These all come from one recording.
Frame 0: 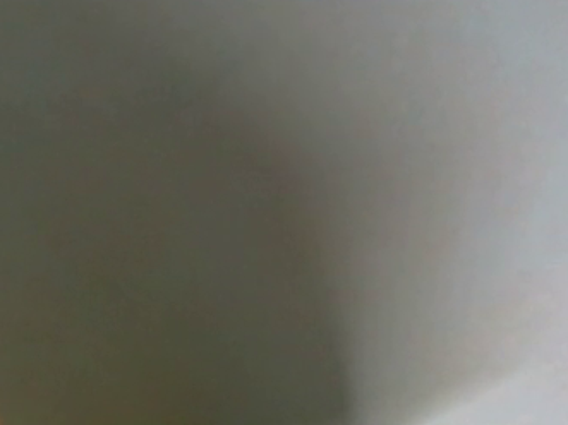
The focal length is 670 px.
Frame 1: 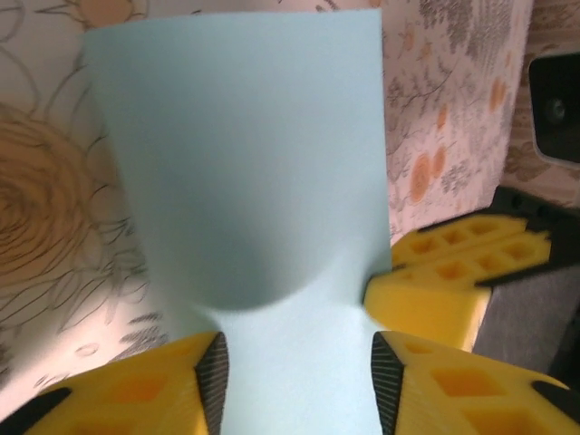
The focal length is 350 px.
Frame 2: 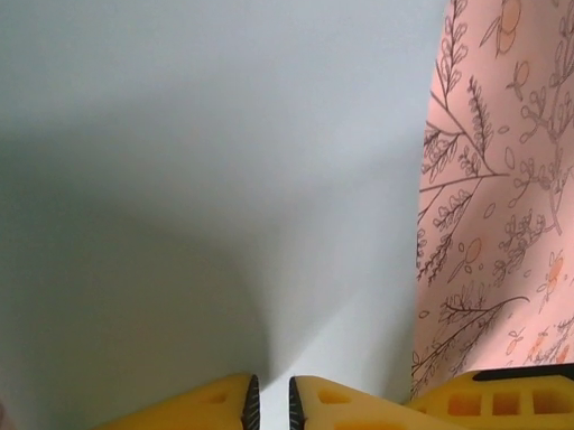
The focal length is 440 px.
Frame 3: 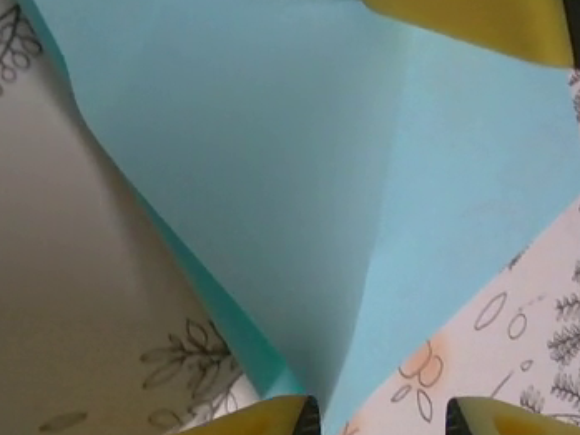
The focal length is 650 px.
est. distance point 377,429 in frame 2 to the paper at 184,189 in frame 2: 0.049 m
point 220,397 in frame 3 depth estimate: 0.108 m
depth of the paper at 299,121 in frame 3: 0.105 m
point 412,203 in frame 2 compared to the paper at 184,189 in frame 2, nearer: the paper at 184,189 in frame 2
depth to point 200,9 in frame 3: 0.093 m
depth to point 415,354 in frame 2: 0.142 m
